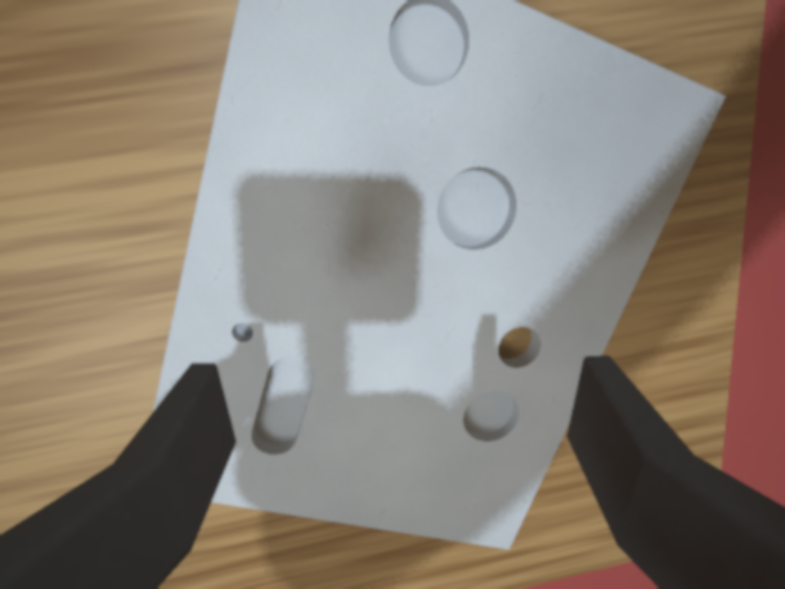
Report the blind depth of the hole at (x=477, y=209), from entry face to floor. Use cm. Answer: 0.7
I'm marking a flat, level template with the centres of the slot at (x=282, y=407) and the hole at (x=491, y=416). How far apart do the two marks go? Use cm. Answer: 7.7
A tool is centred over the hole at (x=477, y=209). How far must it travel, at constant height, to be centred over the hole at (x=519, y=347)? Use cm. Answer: 5.3
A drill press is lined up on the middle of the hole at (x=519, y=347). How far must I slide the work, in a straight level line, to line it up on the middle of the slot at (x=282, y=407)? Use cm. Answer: 8.7
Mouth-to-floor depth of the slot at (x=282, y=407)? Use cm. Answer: 0.6
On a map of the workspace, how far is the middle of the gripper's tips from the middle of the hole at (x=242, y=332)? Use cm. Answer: 4.4
